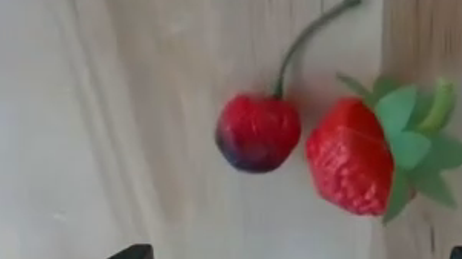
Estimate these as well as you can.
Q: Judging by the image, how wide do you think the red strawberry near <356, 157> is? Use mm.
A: 23 mm
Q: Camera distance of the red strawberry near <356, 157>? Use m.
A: 0.129 m
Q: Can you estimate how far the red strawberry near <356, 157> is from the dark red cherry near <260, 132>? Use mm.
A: 27 mm
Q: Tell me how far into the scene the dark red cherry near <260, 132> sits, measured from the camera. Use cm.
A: 13.5 cm
